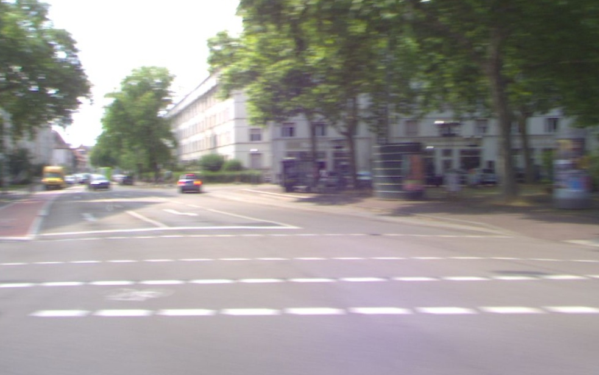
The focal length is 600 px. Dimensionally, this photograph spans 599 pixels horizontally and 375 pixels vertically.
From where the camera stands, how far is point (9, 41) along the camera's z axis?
4185 cm

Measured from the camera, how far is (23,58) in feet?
143

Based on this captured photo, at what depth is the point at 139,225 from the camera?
1805 centimetres

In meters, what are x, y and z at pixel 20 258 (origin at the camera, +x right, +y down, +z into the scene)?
(-5.34, 1.31, 11.44)

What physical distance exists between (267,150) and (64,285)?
220 ft

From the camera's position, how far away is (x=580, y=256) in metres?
11.5

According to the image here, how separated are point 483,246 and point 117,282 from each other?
7.81 metres

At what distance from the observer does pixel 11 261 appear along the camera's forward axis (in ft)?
36.6

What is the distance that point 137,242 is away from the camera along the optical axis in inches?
535

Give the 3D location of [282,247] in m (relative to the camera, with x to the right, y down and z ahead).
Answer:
(-0.36, 1.18, 12.47)

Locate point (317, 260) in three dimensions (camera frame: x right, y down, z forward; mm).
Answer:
(313, 1229, 10537)

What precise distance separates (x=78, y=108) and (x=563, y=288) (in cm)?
4691

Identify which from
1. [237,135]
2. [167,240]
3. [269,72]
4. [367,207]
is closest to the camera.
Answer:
[167,240]

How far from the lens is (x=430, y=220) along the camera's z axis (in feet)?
67.5

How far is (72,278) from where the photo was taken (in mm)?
8959

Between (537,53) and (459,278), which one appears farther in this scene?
(537,53)

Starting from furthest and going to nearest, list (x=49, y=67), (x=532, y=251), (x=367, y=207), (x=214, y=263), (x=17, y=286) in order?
1. (x=49, y=67)
2. (x=367, y=207)
3. (x=532, y=251)
4. (x=214, y=263)
5. (x=17, y=286)

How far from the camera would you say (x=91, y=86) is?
161 ft

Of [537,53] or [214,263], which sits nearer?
[214,263]

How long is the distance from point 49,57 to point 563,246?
41195 millimetres

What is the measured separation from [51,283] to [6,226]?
1177 cm

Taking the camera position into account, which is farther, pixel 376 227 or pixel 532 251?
pixel 376 227

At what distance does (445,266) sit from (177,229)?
8.84m
